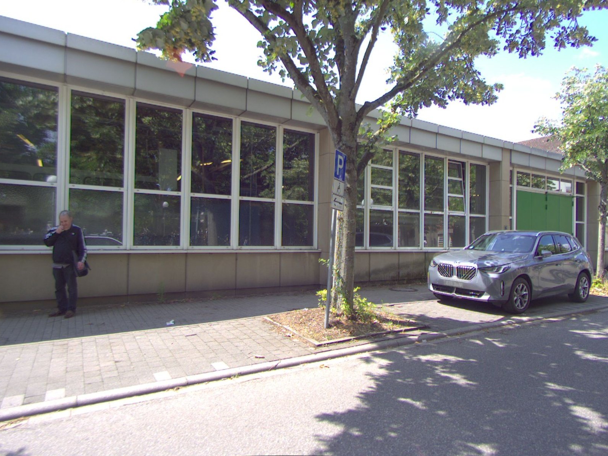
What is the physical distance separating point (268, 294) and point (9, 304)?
16.6 feet

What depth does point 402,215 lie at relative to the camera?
1260 cm

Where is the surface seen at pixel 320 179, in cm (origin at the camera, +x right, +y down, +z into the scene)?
(44, -122, 994)

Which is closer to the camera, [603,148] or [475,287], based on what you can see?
[475,287]

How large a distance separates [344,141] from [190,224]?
5.13 metres

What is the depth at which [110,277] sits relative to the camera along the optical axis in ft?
24.0

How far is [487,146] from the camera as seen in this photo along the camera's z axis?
1347cm

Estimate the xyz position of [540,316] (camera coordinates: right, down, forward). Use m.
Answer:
(4.54, 1.64, 7.36)

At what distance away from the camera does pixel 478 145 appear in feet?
43.5

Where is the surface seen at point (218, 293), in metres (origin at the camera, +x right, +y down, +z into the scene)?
(-1.98, 1.46, 8.57)

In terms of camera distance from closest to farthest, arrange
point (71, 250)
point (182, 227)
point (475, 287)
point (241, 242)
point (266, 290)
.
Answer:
point (71, 250), point (475, 287), point (182, 227), point (266, 290), point (241, 242)

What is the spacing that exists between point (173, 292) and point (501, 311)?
6.80 meters

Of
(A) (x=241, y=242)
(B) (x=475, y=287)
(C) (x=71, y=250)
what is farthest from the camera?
(A) (x=241, y=242)

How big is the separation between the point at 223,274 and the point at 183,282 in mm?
927

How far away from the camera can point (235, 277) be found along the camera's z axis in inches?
343

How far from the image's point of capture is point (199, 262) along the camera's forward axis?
823 cm

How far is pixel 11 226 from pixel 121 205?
1933 millimetres

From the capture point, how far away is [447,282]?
26.3 ft

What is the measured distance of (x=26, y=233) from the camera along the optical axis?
23.2ft

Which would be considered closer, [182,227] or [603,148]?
[182,227]

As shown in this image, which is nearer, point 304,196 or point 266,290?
point 266,290

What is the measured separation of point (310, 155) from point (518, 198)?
9856 millimetres

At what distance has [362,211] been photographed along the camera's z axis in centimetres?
1107
